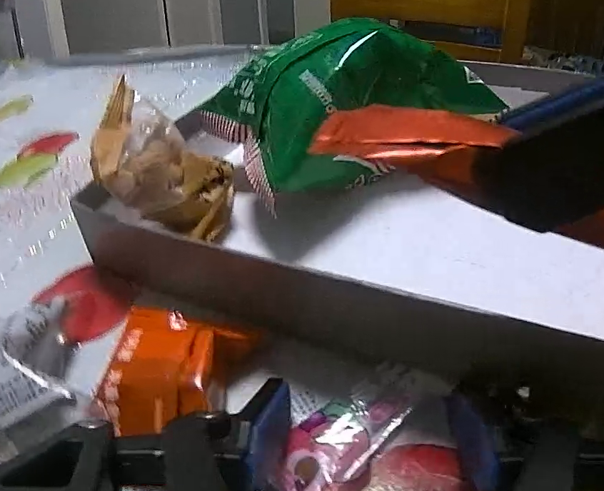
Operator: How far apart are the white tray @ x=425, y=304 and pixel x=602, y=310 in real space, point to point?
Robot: 8.7 centimeters
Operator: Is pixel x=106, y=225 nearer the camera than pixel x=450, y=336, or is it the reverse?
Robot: pixel x=450, y=336
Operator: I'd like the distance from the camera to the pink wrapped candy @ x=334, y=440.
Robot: 15.5 centimeters
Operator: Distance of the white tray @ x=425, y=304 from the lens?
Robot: 14.9 centimeters
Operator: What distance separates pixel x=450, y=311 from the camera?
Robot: 14.6 centimeters
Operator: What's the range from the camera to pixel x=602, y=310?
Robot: 18.2 centimeters
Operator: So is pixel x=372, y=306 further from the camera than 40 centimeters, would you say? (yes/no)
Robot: no
